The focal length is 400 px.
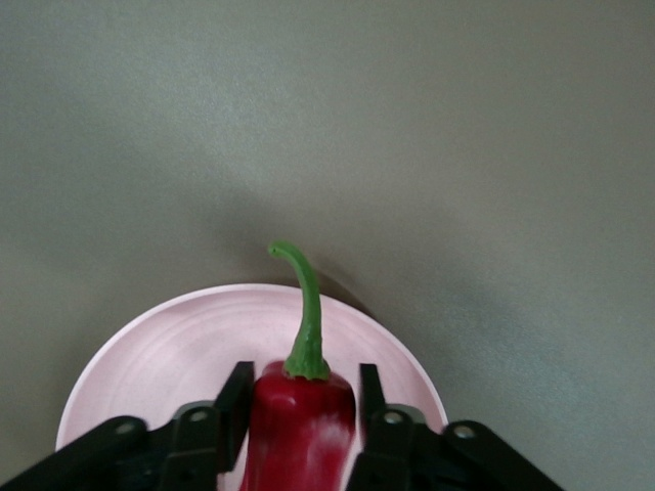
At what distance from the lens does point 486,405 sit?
22.7 cm

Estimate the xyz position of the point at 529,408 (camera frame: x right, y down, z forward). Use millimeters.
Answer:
(116, 92, 229)

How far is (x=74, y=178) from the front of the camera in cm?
20.4

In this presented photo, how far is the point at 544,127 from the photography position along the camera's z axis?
209 millimetres

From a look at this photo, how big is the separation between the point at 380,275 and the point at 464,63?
118 mm

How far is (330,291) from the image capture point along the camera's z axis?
0.705ft

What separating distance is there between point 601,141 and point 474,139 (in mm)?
70

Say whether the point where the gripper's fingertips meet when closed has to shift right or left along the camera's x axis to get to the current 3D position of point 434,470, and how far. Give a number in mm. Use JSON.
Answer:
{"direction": "right", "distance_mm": 38}

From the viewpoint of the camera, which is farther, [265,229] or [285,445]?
[265,229]

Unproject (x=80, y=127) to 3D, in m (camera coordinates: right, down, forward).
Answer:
(-0.128, -0.063, 0.201)

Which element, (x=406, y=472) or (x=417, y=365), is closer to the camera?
(x=406, y=472)

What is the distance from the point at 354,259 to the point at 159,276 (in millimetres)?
105

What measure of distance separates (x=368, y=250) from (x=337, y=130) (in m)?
0.07

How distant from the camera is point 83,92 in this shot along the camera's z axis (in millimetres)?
198

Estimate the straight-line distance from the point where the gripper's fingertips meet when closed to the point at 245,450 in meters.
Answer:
0.06

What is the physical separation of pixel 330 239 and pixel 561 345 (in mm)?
146

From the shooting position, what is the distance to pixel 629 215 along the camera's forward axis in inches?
8.53

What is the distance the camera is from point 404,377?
20.3 centimetres

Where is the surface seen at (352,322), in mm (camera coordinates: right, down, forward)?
(11, 36, 197)

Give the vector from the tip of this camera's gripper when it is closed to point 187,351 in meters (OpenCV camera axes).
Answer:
(-0.064, -0.009, 0.042)

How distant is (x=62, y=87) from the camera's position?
0.20 meters

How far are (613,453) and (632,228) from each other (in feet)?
0.44

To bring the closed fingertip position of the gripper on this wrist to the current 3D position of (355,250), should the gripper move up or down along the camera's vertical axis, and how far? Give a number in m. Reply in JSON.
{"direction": "up", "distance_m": 0.062}

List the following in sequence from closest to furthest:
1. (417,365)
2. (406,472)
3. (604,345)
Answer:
1. (406,472)
2. (417,365)
3. (604,345)

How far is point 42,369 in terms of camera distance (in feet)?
0.71

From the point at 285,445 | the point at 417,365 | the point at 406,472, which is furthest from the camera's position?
the point at 417,365

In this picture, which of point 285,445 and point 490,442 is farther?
point 285,445
